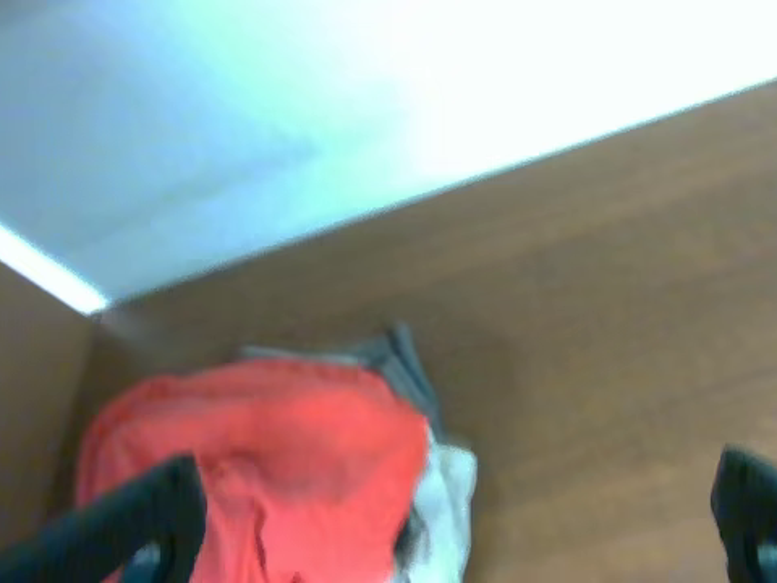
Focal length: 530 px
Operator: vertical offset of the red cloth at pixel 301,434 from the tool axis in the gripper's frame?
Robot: down: 18.6 centimetres
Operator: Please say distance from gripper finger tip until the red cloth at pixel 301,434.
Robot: ~31.4 centimetres
